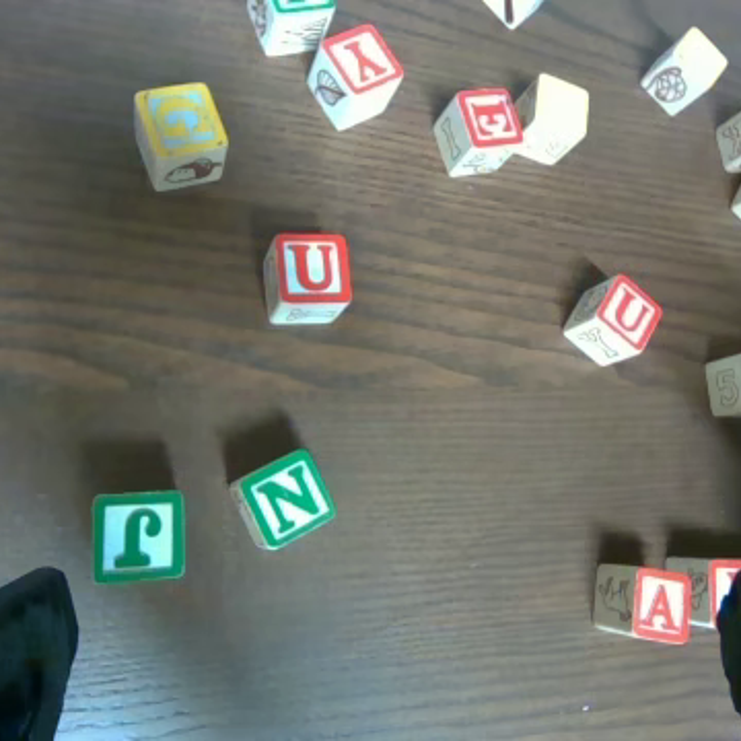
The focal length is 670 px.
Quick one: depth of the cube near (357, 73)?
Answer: 30.4 centimetres or so.
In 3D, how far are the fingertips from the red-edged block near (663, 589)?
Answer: I estimate 24.8 centimetres.
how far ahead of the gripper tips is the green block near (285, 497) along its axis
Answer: 13.5 centimetres.
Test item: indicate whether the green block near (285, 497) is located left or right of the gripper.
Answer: Pretty sure it's left.
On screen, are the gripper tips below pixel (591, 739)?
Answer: No.
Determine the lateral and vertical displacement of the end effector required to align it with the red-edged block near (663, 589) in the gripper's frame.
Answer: Move the gripper 12.3 centimetres right and 14.8 centimetres down.
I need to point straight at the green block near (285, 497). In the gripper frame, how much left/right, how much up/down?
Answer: In the gripper's own frame, pointing the fingers straight at the green block near (285, 497) calls for a shift of 3.9 centimetres left and 8.1 centimetres down.
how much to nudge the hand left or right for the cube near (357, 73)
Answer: 1.5 centimetres left.
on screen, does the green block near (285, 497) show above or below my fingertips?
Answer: The green block near (285, 497) appears above the fingertips in the photo.
